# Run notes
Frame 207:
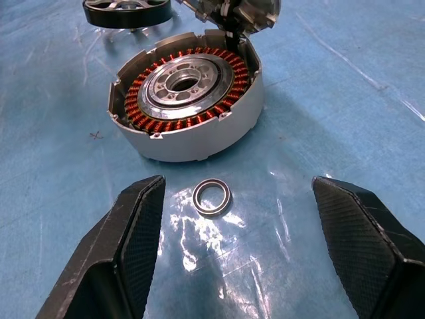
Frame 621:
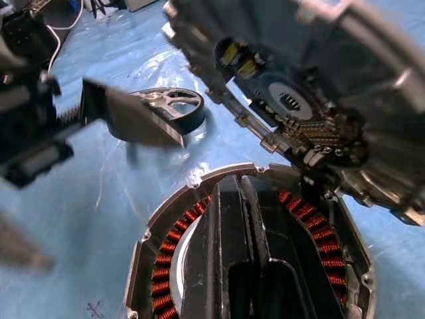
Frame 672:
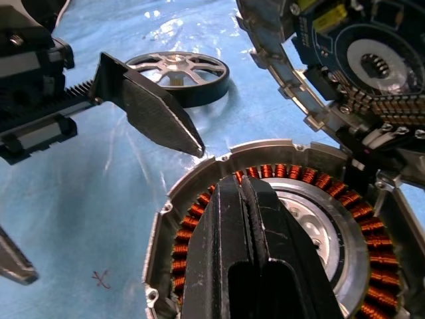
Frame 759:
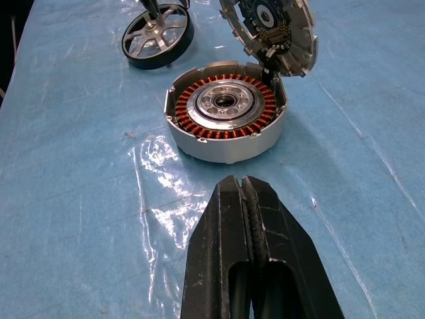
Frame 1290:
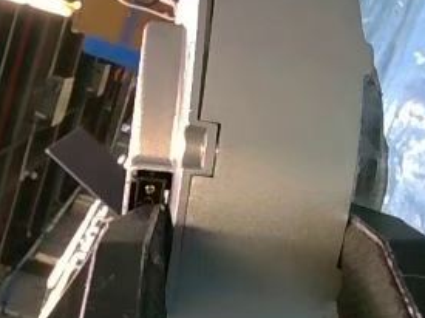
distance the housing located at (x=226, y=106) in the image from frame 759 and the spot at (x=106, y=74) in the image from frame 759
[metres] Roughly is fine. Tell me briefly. 0.16 m or so.
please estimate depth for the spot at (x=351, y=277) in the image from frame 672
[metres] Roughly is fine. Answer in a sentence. I'd say 0.09 m.
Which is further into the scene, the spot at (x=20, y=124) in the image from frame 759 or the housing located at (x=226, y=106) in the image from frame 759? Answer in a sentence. The spot at (x=20, y=124) in the image from frame 759, it's more distant.
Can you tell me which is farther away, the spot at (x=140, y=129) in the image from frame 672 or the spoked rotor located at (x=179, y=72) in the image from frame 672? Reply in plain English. Looks like the spoked rotor located at (x=179, y=72) in the image from frame 672.
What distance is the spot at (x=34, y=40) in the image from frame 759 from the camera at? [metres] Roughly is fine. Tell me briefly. Close to 0.35 m.
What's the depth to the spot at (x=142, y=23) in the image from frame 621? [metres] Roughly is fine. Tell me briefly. Approximately 0.55 m.
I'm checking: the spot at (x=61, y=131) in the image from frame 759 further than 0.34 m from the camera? No
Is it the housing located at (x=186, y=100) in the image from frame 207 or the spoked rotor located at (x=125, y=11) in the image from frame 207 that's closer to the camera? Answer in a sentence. The housing sits closer.
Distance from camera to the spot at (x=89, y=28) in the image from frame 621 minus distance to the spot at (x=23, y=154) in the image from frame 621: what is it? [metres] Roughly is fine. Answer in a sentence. The spot at (x=89, y=28) in the image from frame 621 sits 0.54 m further back.
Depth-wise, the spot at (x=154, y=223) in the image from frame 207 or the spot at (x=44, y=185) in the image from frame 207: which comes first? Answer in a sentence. The spot at (x=154, y=223) in the image from frame 207 is nearer.
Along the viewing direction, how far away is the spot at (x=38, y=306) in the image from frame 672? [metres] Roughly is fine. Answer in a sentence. It's 0.13 m away.
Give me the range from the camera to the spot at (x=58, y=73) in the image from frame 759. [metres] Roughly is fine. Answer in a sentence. That's 0.29 m.
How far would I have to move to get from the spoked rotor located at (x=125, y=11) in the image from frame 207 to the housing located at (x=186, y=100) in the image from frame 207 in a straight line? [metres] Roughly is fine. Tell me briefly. roughly 0.13 m
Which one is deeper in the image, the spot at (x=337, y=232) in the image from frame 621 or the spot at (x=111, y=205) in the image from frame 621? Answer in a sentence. The spot at (x=111, y=205) in the image from frame 621 sits farther back.
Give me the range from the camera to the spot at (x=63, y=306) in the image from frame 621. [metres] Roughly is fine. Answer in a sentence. It's roughly 0.14 m from the lens.
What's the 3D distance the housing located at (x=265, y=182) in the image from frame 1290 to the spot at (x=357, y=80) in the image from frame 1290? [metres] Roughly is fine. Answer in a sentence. The distance is about 0.02 m.
